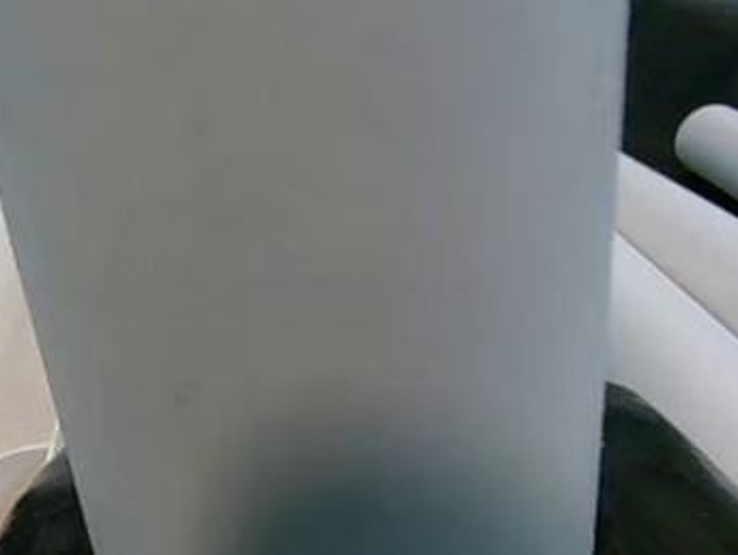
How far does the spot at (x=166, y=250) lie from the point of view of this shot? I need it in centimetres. 5.0
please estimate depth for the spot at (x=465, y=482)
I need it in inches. 2.1
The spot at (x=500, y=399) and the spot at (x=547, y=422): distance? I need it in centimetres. 0.4
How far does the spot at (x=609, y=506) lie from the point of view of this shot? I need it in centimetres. 6.5
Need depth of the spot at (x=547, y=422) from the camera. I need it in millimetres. 56
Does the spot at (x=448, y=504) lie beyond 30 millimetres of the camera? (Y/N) Y
